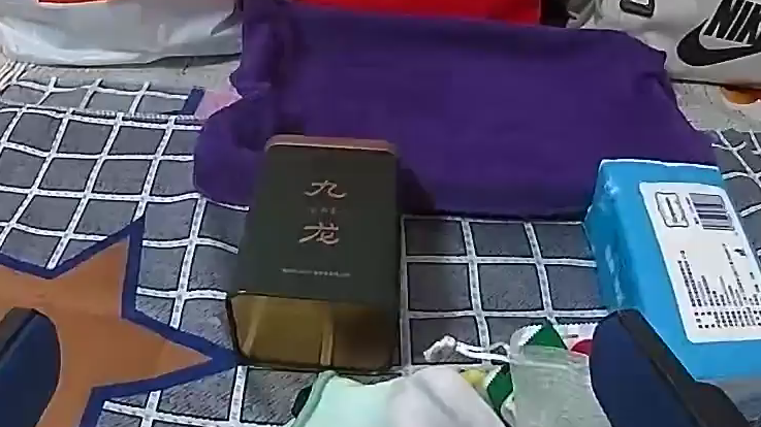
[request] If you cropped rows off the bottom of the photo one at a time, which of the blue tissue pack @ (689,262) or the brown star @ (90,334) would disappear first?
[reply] the brown star
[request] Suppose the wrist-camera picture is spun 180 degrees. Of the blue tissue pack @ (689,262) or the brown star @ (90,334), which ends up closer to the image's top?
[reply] the brown star
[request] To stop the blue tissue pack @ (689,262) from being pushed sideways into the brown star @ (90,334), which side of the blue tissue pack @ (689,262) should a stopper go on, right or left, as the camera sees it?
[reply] left
